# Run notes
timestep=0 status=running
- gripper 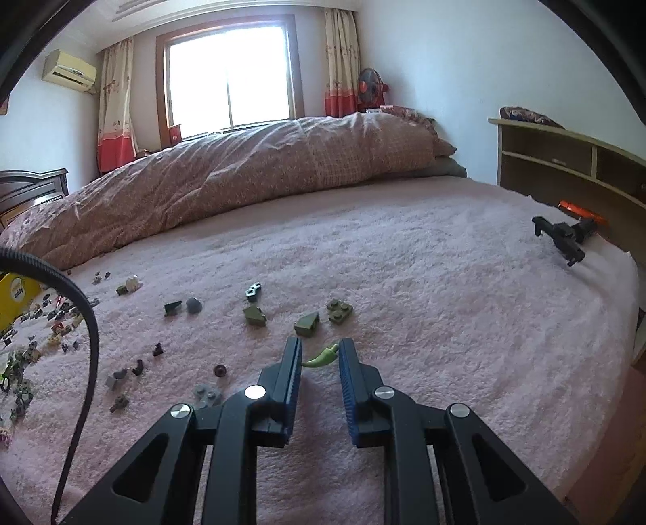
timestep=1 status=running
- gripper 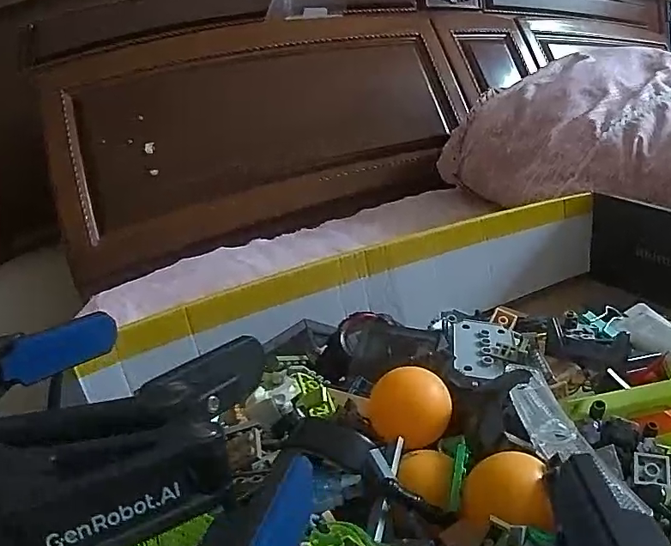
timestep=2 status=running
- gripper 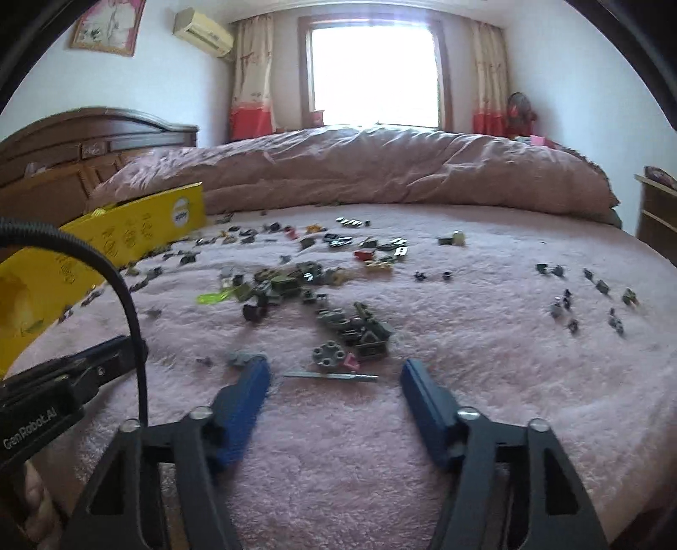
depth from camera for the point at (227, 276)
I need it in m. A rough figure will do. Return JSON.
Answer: {"result_m": 0.2}
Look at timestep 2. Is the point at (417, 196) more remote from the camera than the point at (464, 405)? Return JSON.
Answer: {"result": true}
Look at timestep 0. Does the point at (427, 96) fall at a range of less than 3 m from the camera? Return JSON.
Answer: {"result": true}
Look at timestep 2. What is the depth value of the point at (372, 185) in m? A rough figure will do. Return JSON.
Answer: {"result_m": 0.5}
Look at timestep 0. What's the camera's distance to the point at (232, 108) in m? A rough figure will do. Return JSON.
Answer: {"result_m": 2.1}
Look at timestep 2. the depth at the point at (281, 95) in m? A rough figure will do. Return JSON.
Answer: {"result_m": 2.1}
